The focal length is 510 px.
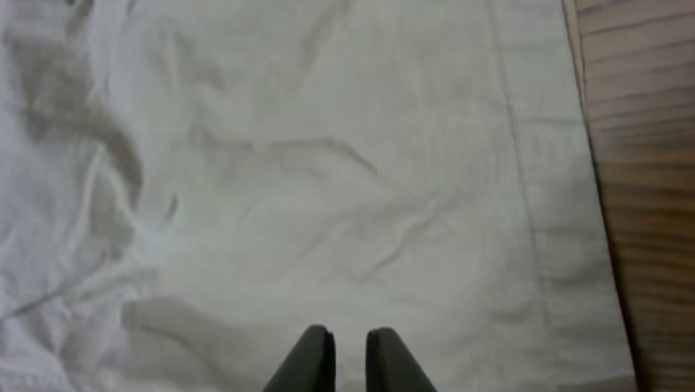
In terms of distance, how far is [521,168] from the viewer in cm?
21.9

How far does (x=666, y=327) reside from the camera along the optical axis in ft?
0.66

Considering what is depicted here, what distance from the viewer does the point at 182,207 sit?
1.057 feet

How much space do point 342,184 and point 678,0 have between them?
164 millimetres

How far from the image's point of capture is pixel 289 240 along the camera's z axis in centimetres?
28.7

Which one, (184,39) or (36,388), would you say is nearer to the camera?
(184,39)

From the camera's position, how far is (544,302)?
22.3cm

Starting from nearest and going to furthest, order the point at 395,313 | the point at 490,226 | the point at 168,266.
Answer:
the point at 490,226
the point at 395,313
the point at 168,266

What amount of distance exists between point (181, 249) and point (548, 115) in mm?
236

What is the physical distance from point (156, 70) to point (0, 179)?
173 mm

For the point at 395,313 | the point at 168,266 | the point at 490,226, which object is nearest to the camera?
the point at 490,226

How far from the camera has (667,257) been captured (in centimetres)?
19.7

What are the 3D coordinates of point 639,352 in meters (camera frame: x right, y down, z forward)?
(0.119, 0.064, 0.208)

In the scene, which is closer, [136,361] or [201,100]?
[201,100]

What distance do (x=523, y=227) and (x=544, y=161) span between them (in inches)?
1.22

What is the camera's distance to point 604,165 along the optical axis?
20.3cm

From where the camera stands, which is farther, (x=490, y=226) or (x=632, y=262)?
(x=490, y=226)

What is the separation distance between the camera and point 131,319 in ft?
1.18

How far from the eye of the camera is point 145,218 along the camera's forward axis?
0.34 metres

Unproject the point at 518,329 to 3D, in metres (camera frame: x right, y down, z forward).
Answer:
(0.077, 0.060, 0.231)

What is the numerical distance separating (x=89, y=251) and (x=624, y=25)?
355mm

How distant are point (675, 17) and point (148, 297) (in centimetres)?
33.9

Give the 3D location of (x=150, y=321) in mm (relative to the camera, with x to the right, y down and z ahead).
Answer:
(-136, 86, 352)
